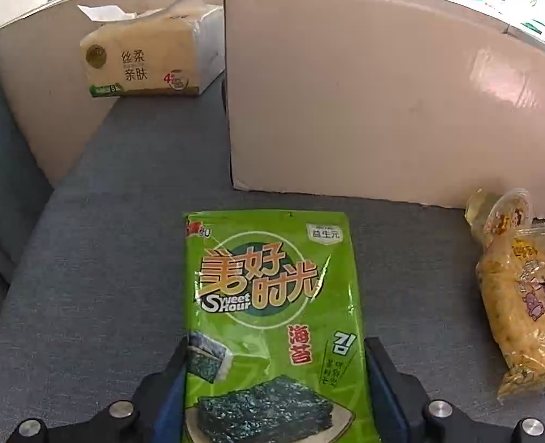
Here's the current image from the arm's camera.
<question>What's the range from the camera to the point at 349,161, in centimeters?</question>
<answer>18.0 cm</answer>
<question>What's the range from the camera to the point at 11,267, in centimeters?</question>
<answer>45.5 cm</answer>
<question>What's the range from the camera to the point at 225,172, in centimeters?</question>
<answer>21.4 cm</answer>
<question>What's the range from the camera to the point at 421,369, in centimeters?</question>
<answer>12.4 cm</answer>
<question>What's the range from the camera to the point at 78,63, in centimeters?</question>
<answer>37.4 cm</answer>
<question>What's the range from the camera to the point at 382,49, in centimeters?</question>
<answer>13.1 cm</answer>
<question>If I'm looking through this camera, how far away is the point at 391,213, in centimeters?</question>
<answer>19.1 cm</answer>
